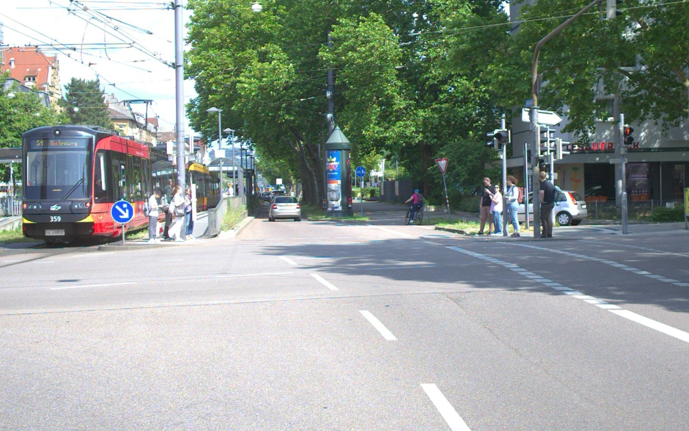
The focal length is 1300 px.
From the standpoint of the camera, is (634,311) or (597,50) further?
(597,50)

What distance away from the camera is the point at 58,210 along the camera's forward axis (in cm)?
3600

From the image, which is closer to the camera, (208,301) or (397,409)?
(397,409)

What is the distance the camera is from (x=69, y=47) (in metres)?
38.9

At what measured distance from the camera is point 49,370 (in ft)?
37.5

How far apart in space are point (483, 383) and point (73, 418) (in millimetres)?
3496

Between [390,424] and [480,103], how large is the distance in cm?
6831

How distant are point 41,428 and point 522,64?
48.7 m

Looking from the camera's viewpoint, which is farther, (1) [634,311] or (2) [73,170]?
(2) [73,170]

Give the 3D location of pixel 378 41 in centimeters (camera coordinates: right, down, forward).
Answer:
(200, -1010, 7594)

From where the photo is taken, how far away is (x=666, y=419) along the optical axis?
357 inches

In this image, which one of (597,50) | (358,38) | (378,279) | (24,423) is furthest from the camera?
(358,38)

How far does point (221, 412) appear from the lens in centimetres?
931

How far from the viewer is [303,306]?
1719 cm

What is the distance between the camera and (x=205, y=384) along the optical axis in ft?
35.0

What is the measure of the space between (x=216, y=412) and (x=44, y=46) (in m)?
31.4

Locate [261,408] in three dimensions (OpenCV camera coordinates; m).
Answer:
(-0.60, 1.39, 9.43)

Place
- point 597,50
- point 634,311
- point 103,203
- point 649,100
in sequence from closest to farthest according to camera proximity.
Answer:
point 634,311 → point 103,203 → point 597,50 → point 649,100

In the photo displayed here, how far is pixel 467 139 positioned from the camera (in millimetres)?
78082

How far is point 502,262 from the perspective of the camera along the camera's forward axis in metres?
25.2

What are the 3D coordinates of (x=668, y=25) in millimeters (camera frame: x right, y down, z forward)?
(15646, -9097, 62572)

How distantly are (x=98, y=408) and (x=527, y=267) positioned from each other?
14956 millimetres

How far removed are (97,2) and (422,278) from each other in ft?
66.9
